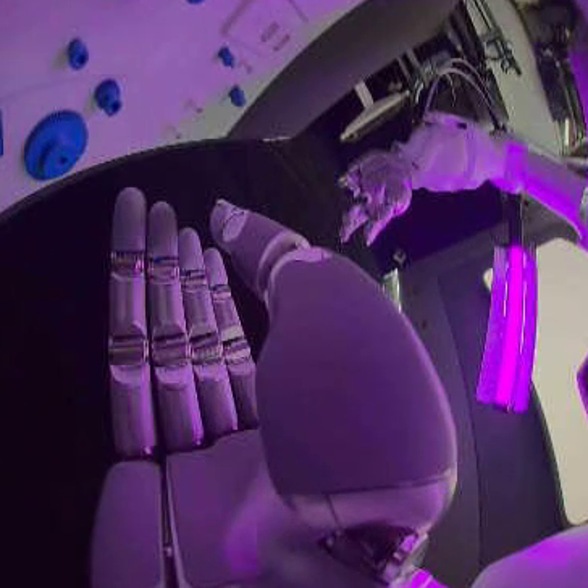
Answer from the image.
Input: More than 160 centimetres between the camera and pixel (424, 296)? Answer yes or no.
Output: Yes.
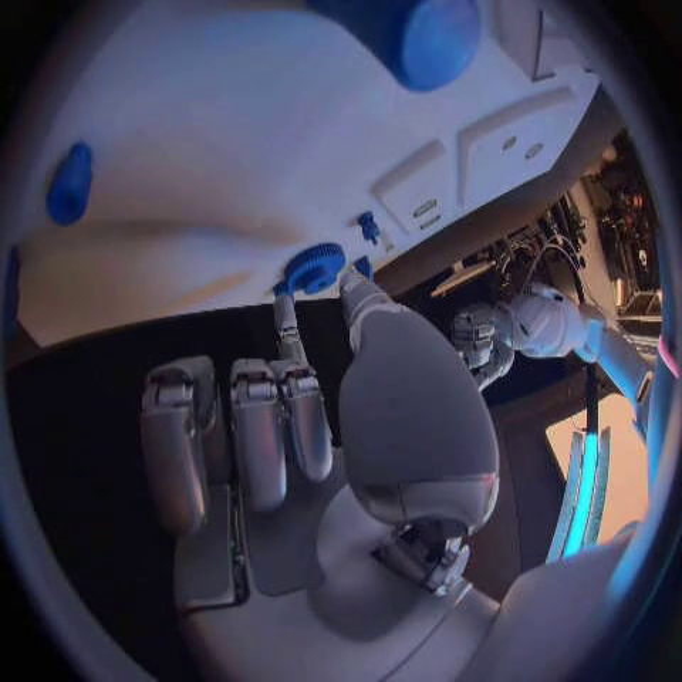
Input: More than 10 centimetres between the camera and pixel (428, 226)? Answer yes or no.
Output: Yes.
